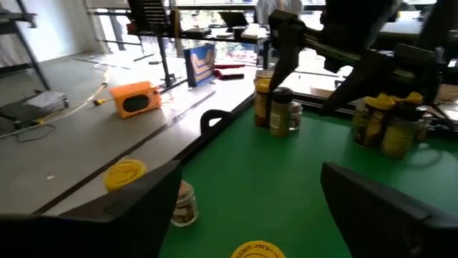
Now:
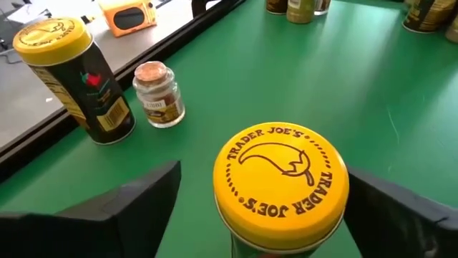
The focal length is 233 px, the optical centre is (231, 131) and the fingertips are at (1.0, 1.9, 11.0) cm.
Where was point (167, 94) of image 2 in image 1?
[188, 203]
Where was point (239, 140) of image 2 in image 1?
[240, 251]
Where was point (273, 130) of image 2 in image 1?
[256, 246]
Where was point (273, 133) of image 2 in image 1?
[257, 248]
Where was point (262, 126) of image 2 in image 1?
[251, 243]
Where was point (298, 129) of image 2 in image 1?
[270, 247]
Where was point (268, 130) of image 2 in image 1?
[254, 246]
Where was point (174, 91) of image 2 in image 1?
[192, 200]
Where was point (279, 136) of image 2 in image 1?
[259, 250]
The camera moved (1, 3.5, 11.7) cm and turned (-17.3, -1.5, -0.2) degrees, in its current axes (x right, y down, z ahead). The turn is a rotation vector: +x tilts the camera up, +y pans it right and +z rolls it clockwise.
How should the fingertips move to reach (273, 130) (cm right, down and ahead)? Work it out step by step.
Same point in image 1: (256, 246)
Lens distortion: small
With the camera's turn undone = (256, 246) rotated by (17.3, 1.5, 0.2) degrees = (259, 168)
Parallax in y = 168 - 130 = 38 px
Pixels from centre = 168 - 131 = 37 px
Depth = (focal length * move down - pixels from centre * move ahead) / parallax = (233 * 3.5 - 37 * 11.7) / 38 = (815.5 - 432.9) / 38 = 382.6 / 38 = 10.1 cm
Right of the camera = (x - centre x) * depth / focal length = (273 - 231) * 10.1 / 233 = 1.8 cm
Down from the camera = (y - centre y) * depth / focal length = (130 - 131) * 10.1 / 233 = 0.0 cm
From the fingertips = (right, down, depth) - fingertips = (1.8, 0.0, 10.1) - (1.0, 1.9, 11.0) = (0.8, -1.9, -0.9) cm
Is that point where the fingertips would close? no
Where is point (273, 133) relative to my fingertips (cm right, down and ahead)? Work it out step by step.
Same point in image 1: (257, 248)
Lens distortion: small
With the camera's turn undone = (257, 248) rotated by (17.3, 1.5, 0.2) degrees = (260, 170)
Parallax in y = 170 - 133 = 37 px
Pixels from centre = 170 - 131 = 39 px
Depth = (focal length * move down - pixels from centre * move ahead) / parallax = (233 * 3.5 - 39 * 11.7) / 37 = (815.5 - 456.3) / 37 = 359.2 / 37 = 9.7 cm
Right of the camera = (x - centre x) * depth / focal length = (273 - 231) * 9.7 / 233 = 1.7 cm
Down from the camera = (y - centre y) * depth / focal length = (133 - 131) * 9.7 / 233 = 0.1 cm
From the fingertips = (right, down, depth) - fingertips = (1.7, 0.1, 9.7) - (1.0, 1.9, 11.0) = (0.7, -1.8, -1.3) cm
Is that point where the fingertips would close? no
